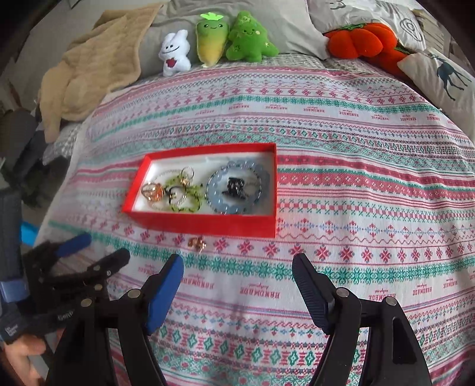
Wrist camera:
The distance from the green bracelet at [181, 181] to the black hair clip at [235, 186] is 2.8 inches.
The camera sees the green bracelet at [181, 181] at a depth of 8.3 inches.
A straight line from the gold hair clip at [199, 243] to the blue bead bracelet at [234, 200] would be 2.8 inches long.
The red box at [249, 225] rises 1.9 inches from the bed.
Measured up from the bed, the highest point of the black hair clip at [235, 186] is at 1.9 inches.
